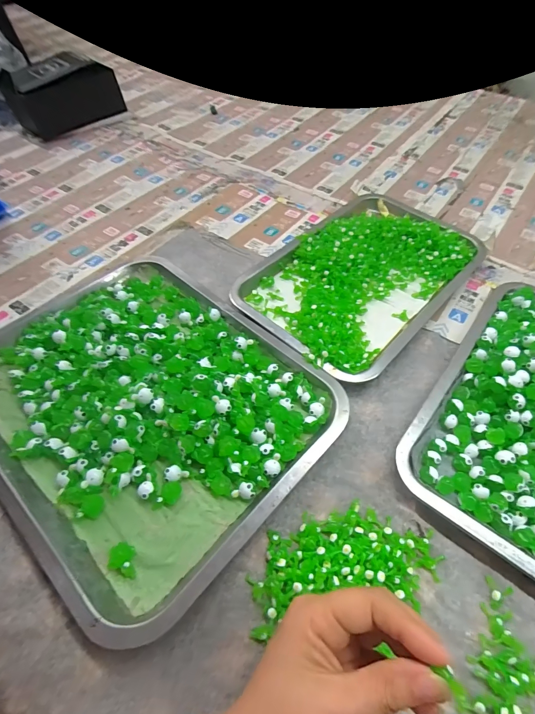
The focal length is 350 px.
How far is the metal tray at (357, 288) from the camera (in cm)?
45.6
